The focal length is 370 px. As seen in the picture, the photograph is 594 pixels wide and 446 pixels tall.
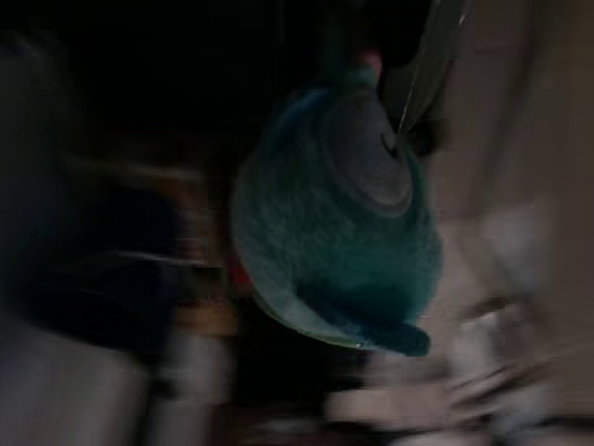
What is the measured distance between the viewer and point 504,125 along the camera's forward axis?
88.9 cm

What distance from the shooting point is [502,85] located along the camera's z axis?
0.879 m
